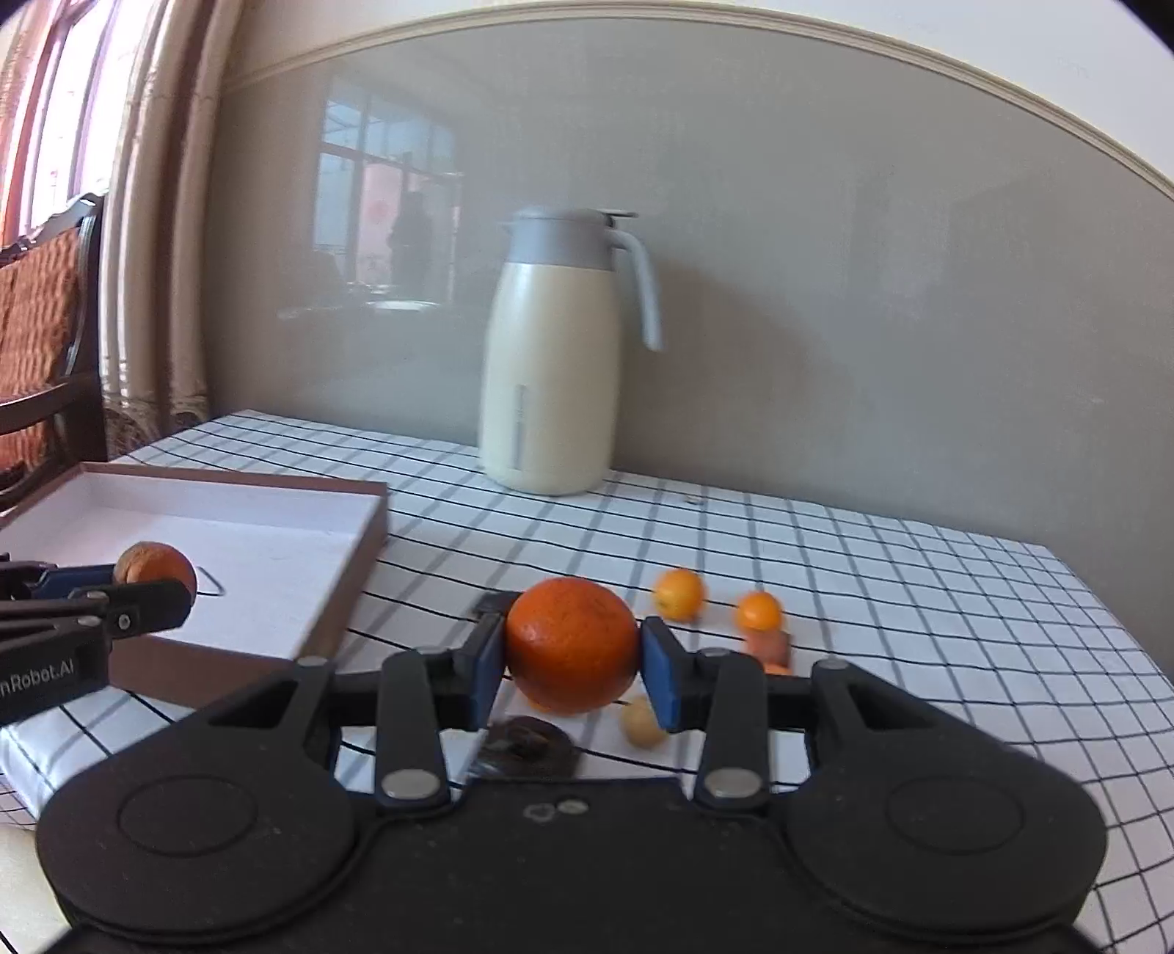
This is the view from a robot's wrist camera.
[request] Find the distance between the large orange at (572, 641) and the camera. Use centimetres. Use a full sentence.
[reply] Along the camera's viewing axis, the large orange at (572, 641) is 12.7 centimetres out.
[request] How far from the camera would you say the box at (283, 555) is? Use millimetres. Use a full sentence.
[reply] In this image, the depth of the box at (283, 555) is roughly 364 millimetres.
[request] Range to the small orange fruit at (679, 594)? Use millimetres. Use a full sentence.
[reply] The small orange fruit at (679, 594) is at a depth of 339 millimetres.
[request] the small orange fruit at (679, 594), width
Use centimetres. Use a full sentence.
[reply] Side to side, the width of the small orange fruit at (679, 594) is about 3.4 centimetres.
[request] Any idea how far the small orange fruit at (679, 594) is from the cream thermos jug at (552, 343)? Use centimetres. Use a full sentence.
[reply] The distance of the small orange fruit at (679, 594) from the cream thermos jug at (552, 343) is about 25.3 centimetres.
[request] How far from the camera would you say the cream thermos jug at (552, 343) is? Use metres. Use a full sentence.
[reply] Along the camera's viewing axis, the cream thermos jug at (552, 343) is 0.470 metres out.
